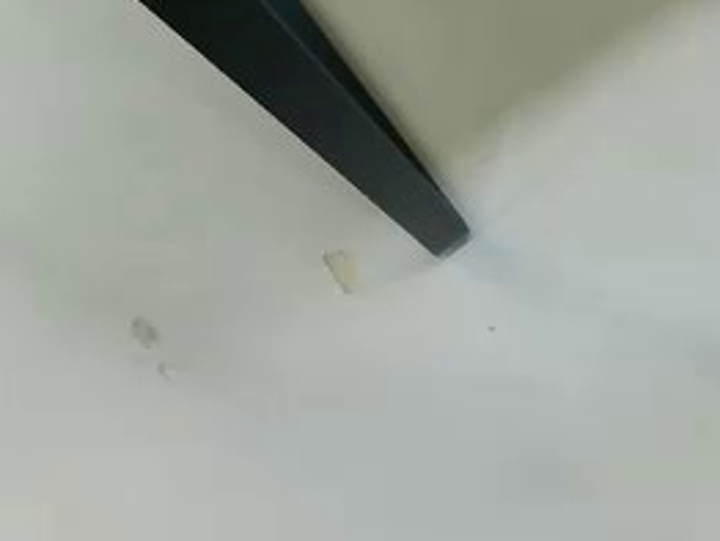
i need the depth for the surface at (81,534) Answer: about 10.7 in
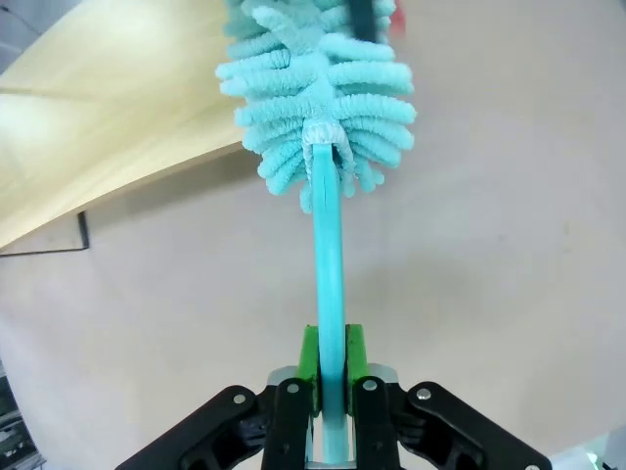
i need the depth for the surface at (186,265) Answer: about 16.2 in
